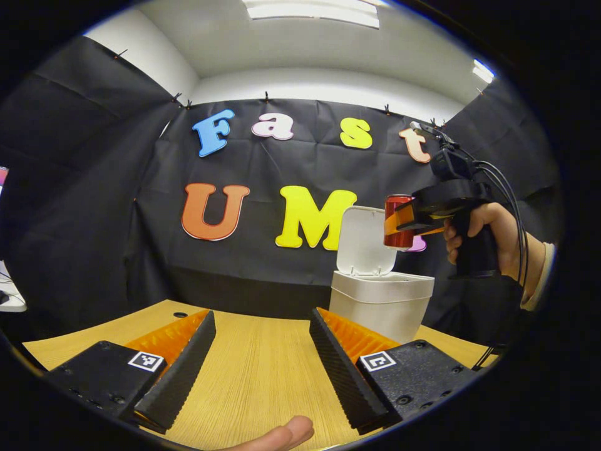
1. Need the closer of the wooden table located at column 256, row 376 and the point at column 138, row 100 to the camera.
wooden table located at column 256, row 376
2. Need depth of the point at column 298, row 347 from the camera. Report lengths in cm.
46.3
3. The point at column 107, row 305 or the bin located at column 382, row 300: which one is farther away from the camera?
point at column 107, row 305
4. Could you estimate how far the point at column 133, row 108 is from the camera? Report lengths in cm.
55.3
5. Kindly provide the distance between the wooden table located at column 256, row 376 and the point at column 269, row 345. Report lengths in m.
0.161
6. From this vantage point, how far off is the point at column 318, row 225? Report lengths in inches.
32.2
